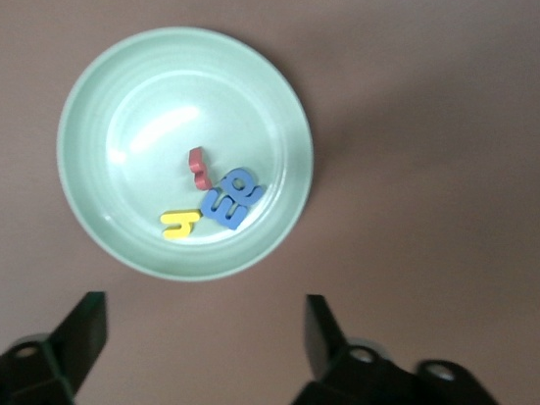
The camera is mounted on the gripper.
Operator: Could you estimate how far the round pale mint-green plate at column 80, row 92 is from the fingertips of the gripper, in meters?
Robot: About 0.205 meters
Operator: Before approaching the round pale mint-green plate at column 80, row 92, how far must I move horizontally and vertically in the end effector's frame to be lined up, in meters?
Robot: Left by 0.105 meters, up by 0.113 meters
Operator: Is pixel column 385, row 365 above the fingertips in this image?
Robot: No
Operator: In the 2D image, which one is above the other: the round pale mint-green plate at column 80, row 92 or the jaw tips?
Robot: The round pale mint-green plate at column 80, row 92
